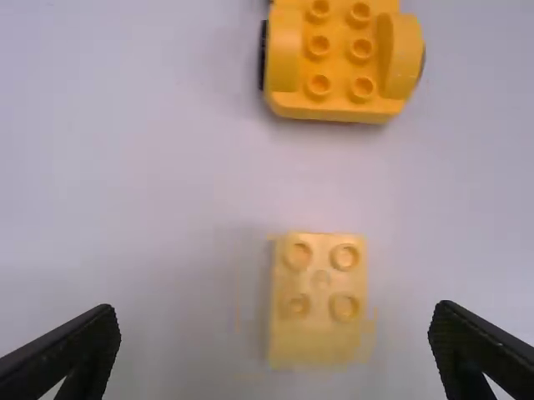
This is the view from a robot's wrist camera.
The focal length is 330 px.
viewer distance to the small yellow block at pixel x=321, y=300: 11cm.
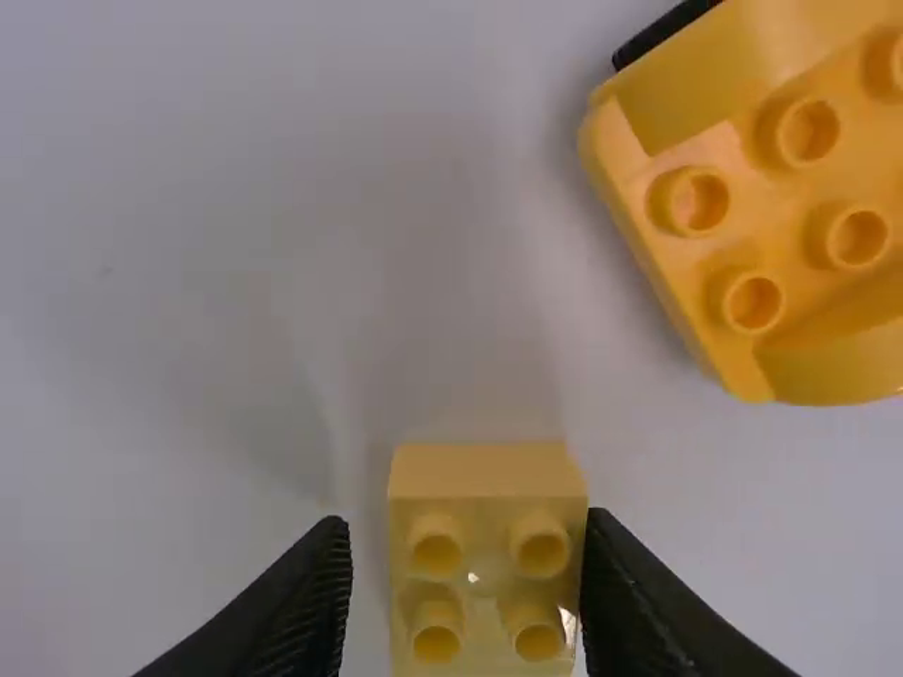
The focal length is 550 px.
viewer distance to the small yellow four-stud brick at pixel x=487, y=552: 9cm.
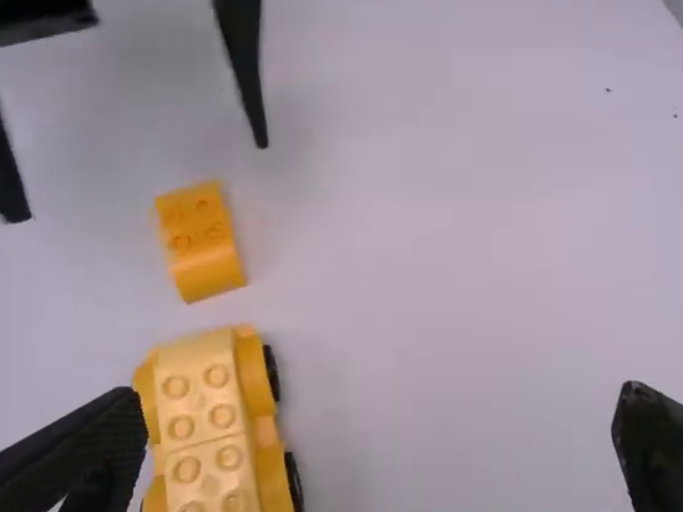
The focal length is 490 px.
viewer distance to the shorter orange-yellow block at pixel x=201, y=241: 24cm.
